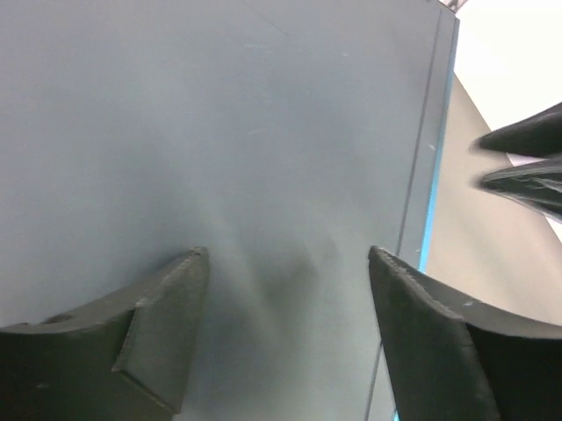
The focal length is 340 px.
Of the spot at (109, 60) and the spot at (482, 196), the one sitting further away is the spot at (482, 196).
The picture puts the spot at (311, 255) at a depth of 6.9 in.
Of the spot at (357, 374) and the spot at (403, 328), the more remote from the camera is the spot at (357, 374).
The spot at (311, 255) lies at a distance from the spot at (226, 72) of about 4.2 in.
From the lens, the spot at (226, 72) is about 7.2 in away.
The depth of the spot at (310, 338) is 6.5 in.
